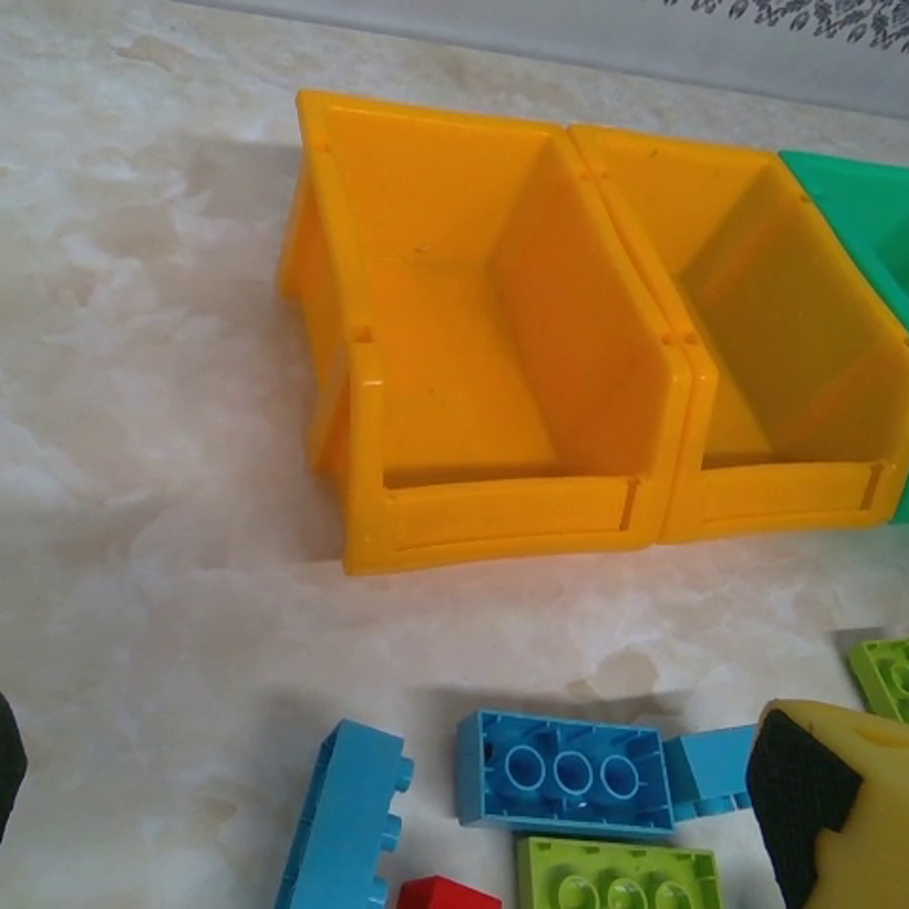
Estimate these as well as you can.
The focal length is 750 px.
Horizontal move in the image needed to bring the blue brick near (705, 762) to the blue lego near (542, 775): left.
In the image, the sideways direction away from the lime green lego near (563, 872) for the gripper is left.
